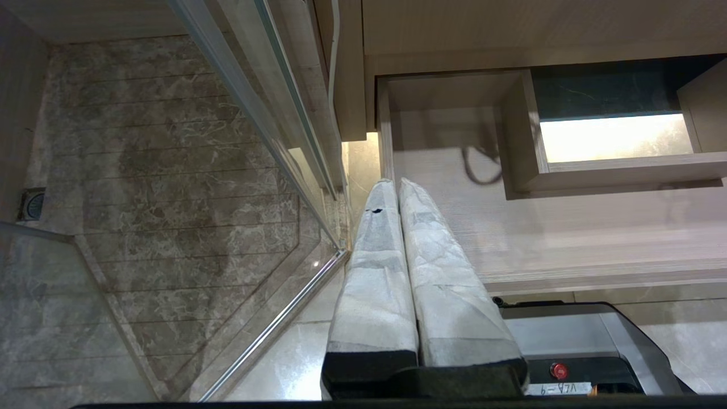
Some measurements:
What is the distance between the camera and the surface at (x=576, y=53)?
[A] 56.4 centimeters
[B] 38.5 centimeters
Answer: [A] 56.4 centimeters
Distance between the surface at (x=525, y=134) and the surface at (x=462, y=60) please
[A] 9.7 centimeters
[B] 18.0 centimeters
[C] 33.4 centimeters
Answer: [B] 18.0 centimeters
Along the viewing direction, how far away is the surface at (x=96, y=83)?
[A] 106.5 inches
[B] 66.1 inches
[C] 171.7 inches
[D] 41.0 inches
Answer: [D] 41.0 inches
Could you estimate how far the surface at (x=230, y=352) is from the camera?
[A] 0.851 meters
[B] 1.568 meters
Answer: [A] 0.851 meters
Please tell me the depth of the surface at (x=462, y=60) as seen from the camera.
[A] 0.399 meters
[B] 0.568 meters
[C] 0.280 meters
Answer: [B] 0.568 meters
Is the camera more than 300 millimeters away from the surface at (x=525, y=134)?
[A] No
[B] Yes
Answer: [B] Yes
